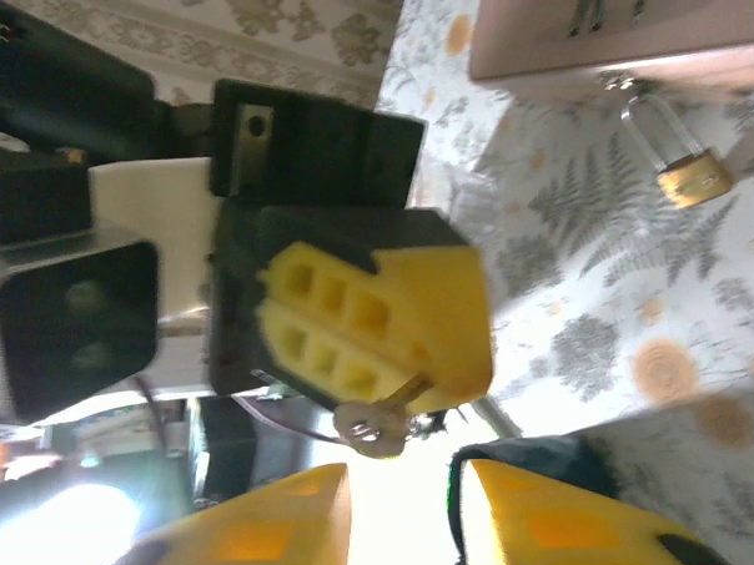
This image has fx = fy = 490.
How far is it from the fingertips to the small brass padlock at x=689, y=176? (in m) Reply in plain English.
Measured from the fingertips, the small brass padlock at x=689, y=176 is 0.258m away.
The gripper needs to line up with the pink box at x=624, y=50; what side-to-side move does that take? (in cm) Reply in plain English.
Lining my fingers up with the pink box at x=624, y=50 takes a sideways move of 10.8cm to the right.
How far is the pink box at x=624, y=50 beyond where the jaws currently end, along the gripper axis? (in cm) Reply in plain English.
The fingertips would come level with the pink box at x=624, y=50 after a forward move of 19.3cm.
